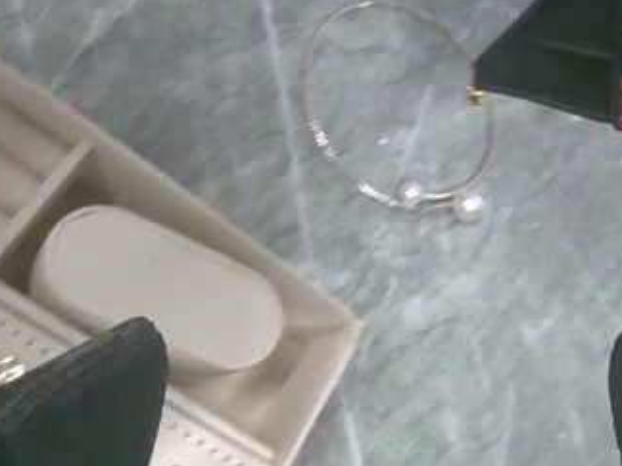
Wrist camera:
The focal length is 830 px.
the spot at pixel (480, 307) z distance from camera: 398 mm.
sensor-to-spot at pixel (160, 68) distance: 359 mm.
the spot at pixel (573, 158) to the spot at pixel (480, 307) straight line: 115 mm.
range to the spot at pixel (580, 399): 410 mm.
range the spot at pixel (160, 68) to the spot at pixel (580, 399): 258 mm.
